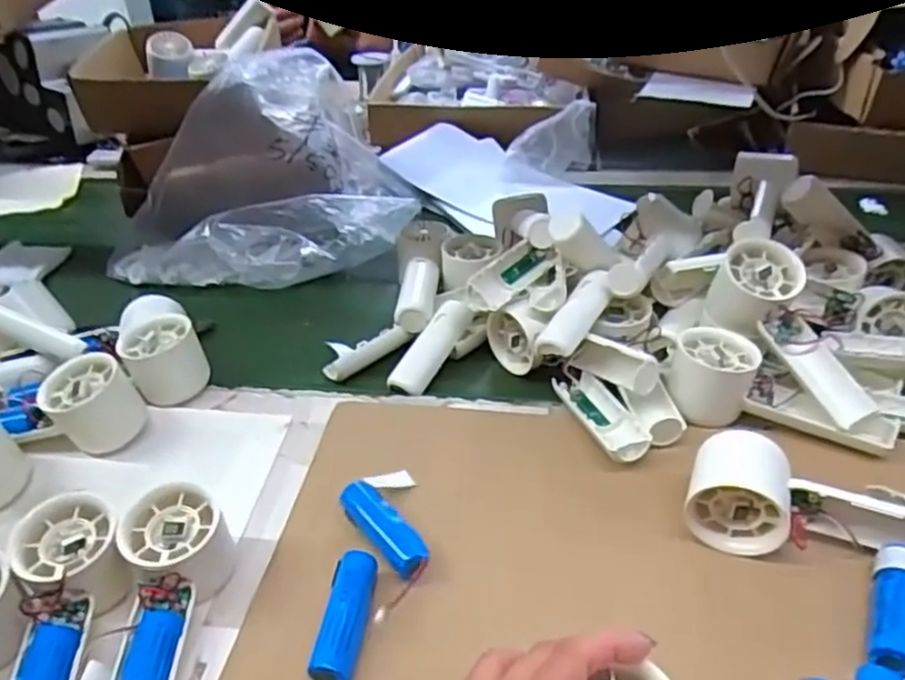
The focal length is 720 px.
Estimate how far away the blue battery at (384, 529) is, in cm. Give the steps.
Edge pixels: (347, 484), (419, 567)
Real size ≈ 6.9 cm
Size in pixels = √((419 − 347)² + (567 − 484)²) = 110 px
Distance from the camera = focal length × real size / size in pixels = 720 × 6.9 / 110 = 45.2 cm
